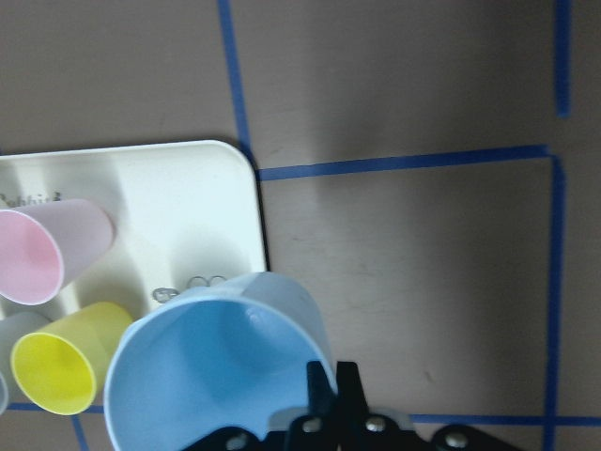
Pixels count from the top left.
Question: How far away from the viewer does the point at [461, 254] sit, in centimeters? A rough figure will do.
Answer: 36

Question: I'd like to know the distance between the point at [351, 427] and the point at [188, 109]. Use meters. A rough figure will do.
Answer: 0.30

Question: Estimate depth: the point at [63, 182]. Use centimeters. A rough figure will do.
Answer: 39

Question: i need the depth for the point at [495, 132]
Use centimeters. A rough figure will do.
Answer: 33

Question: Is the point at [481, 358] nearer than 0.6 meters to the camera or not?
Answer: Yes.

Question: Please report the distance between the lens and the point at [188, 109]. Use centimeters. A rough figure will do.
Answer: 36

